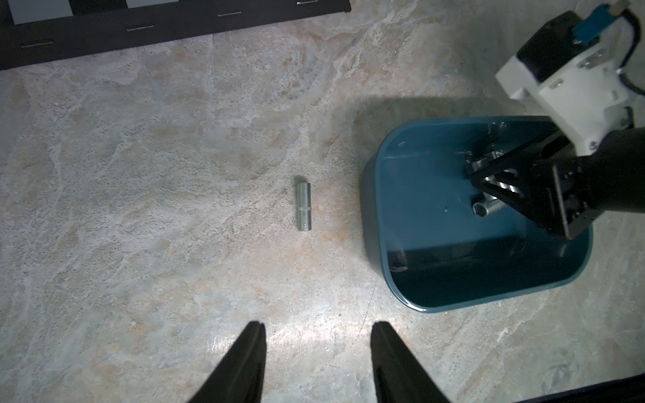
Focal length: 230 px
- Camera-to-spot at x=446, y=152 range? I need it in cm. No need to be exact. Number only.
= 28
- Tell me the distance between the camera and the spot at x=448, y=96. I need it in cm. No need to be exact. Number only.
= 29
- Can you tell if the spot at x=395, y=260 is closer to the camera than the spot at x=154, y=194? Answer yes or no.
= no
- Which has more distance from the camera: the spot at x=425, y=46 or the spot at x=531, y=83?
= spot at x=425, y=46
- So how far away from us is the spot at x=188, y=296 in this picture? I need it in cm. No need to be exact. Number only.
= 22
